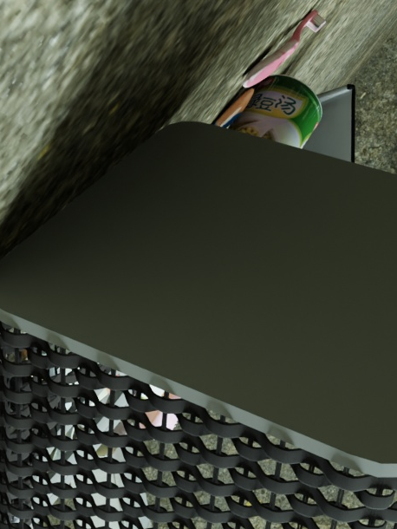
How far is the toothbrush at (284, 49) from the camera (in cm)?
67.0
